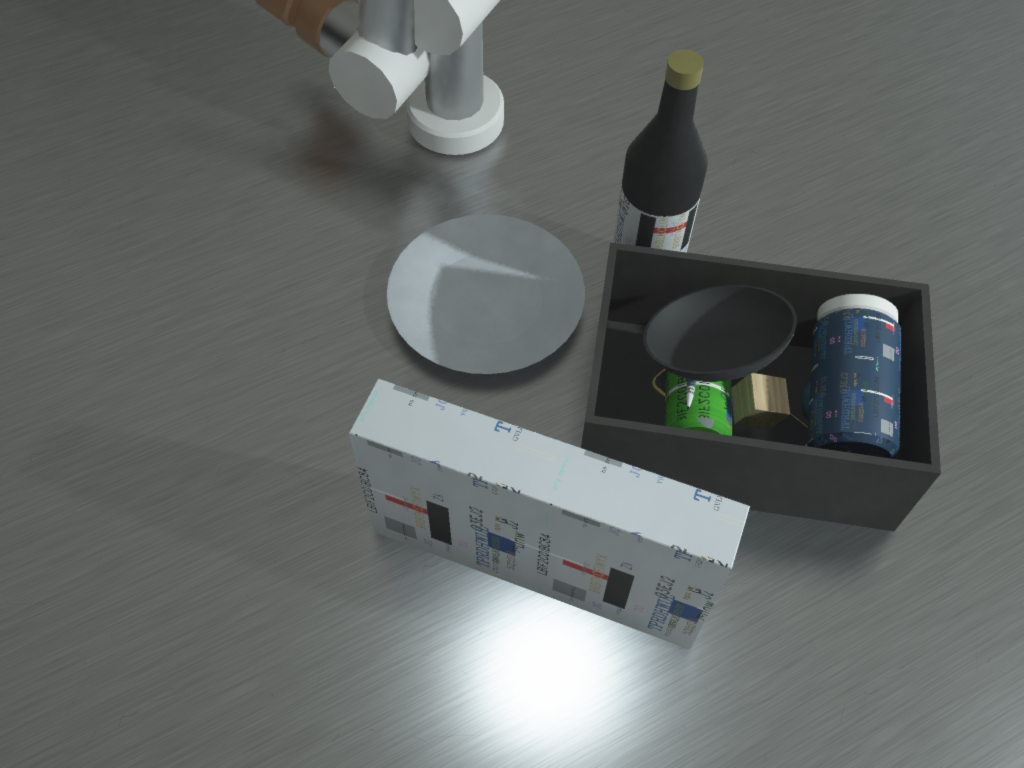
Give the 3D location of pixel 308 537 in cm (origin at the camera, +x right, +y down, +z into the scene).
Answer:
(-18.8, 14.2, 96.0)

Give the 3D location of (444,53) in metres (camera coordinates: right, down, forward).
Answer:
(-0.071, -0.347, 1.090)

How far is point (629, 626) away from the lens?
3.008 ft

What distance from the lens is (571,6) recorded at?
1.354 meters

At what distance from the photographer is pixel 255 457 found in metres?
1.003

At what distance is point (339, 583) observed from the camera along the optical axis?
36.91 inches

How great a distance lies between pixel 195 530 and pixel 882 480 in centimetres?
61.8

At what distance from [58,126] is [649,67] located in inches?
28.23

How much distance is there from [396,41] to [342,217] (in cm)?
20.1

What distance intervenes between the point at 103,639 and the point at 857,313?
2.379 ft

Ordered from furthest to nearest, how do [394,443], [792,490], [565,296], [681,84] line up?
[565,296] → [792,490] → [681,84] → [394,443]

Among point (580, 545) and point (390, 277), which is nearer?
point (580, 545)

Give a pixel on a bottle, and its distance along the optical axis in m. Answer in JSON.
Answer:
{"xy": [665, 166], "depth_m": 0.929}

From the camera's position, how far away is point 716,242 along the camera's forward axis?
3.771 ft

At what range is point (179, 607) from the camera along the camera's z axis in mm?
924

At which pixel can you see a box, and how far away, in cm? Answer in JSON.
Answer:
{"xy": [545, 513], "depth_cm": 78.8}

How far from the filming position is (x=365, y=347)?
1071 mm

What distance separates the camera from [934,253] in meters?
1.145

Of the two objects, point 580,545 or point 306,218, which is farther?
point 306,218
